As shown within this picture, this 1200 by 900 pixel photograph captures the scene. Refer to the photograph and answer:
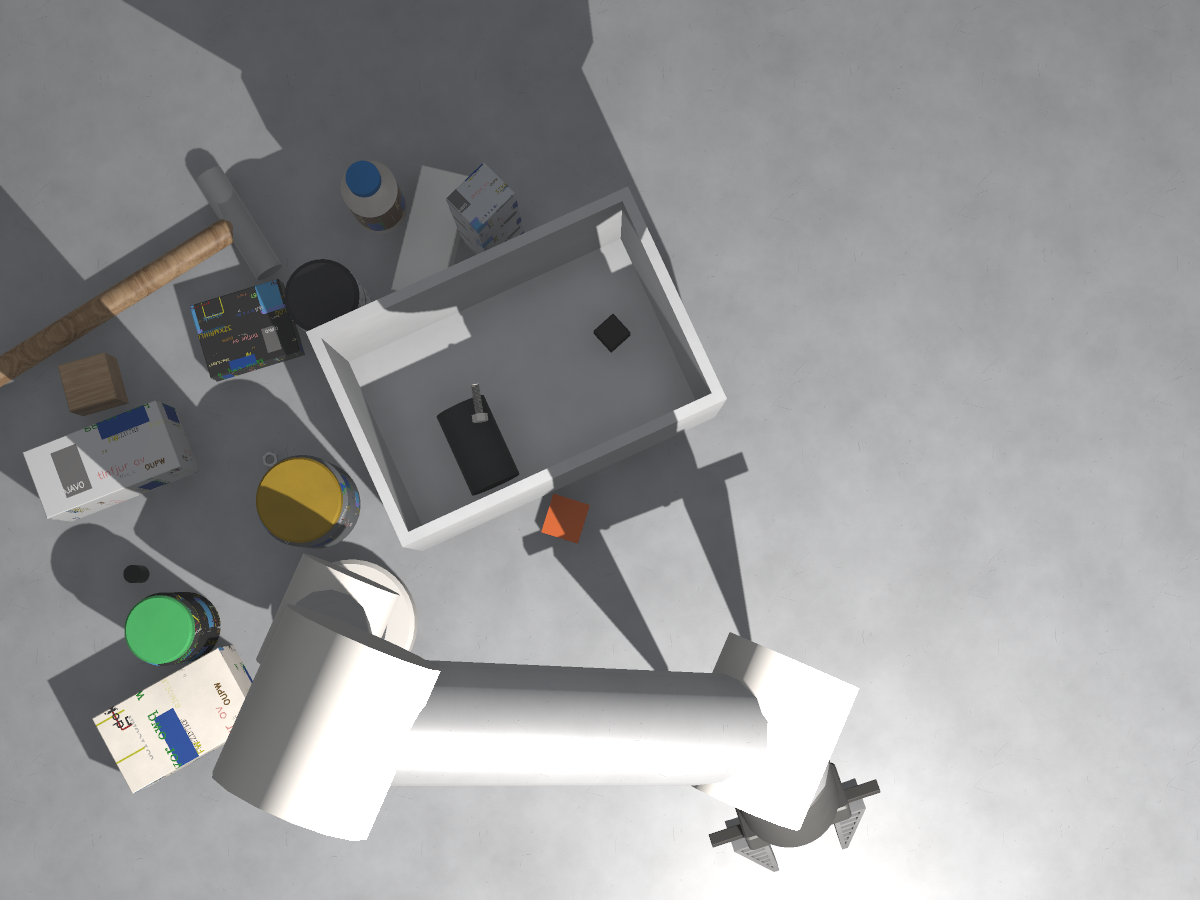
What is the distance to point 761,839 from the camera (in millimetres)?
1259

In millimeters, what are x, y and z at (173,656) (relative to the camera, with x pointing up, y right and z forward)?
(-179, -370, 1561)

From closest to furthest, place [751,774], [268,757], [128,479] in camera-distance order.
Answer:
[268,757] → [751,774] → [128,479]

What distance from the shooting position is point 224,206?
5.503 feet

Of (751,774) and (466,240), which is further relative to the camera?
(466,240)

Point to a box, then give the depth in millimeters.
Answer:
[110, 461], 1609 millimeters

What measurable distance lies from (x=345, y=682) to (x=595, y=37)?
3.149 ft

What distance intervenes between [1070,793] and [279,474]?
2.553ft

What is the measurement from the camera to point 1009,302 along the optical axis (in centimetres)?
169.5

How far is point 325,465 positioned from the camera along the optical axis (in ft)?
5.227

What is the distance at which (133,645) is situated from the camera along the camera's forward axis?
156.2 centimetres

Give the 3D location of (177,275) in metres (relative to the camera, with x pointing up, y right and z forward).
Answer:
(0.163, -0.395, 1.683)

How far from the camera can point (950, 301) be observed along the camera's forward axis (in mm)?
1696

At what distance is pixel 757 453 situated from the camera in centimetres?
168.5

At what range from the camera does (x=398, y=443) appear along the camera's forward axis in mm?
1684

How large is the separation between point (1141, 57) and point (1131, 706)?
61.3cm

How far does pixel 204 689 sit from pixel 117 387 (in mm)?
293
